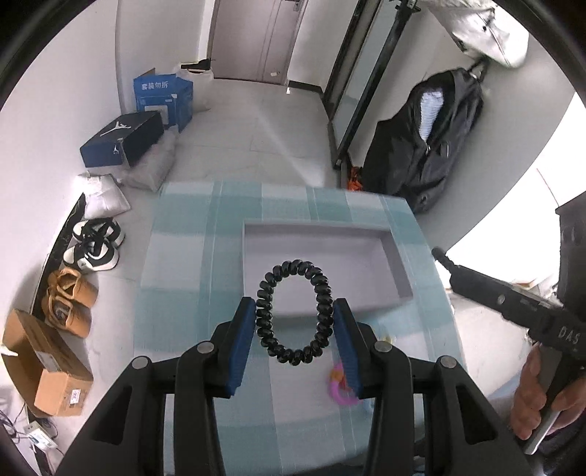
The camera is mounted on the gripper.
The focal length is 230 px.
From the viewpoint of this photo, the tray at x=397, y=264 is 248 mm away.
Measured from the camera, the farther of the spot at pixel x=282, y=178 and the spot at pixel x=382, y=232 is the spot at pixel x=282, y=178.
The distance between the lens and the spot at pixel x=363, y=400 is 204 mm.
In camera coordinates, the spot at pixel x=351, y=184 has a depth of 950 mm.
Along the camera's viewing axis, the spot at pixel x=151, y=264 is 229 mm out.
From the lens, the spot at pixel x=399, y=257 is about 247 mm away.
The depth of the spot at pixel x=303, y=142 is 1244 mm.
